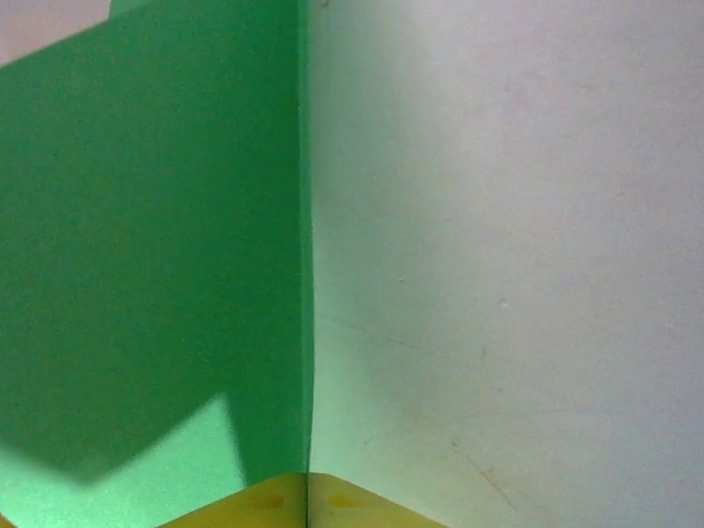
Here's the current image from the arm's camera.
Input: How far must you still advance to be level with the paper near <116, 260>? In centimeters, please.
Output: 1.8
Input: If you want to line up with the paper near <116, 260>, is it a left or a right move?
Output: left
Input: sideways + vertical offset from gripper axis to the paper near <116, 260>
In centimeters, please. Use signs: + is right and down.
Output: -3.4, -3.9
